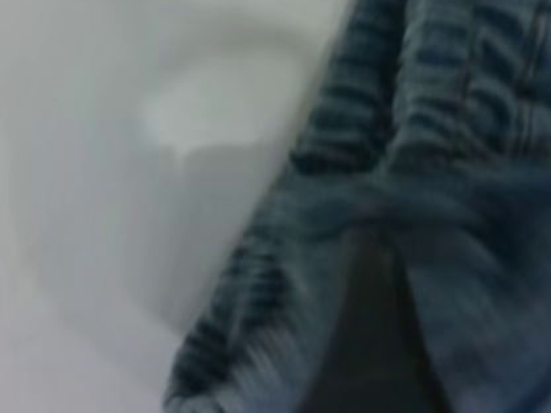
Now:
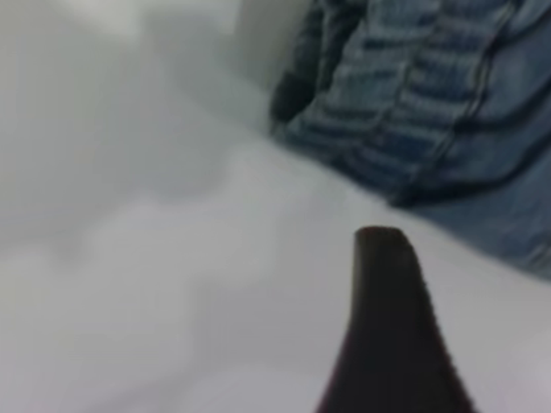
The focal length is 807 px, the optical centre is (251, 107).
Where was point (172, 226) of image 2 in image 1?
out of view
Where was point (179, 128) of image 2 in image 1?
[52, 384]
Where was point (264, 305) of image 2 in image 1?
out of view
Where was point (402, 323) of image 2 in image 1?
on the gripper
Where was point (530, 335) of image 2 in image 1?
out of view
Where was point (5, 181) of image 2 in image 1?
out of view
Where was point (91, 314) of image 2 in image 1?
out of view
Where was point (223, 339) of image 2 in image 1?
out of view
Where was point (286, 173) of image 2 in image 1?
out of view
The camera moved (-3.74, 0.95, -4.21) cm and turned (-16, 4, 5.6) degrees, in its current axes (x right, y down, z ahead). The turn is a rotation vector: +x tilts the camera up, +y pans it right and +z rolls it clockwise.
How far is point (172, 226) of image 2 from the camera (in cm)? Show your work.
Same point in image 1: out of view, so can't triangulate
Estimated depth: about 25.9 cm
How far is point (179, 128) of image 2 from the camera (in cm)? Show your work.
Same point in image 1: (52, 384)
Lens distortion: small
With the camera's turn undone = (52, 384) rotated by (16, -4, -5.6) degrees = (20, 171)
Disparity in x = 20 - 179 = -159 px
Pixels from centre = 20 - 251 = -231 px
Depth = (focal length * move right - pixels from centre * move ahead) / disparity = (807 * (-3.74) - (-231) * (-4.21)) / (-159) = (-3018.18 - 972.51) / (-159) = -3990.69 / (-159) = 25.1 cm
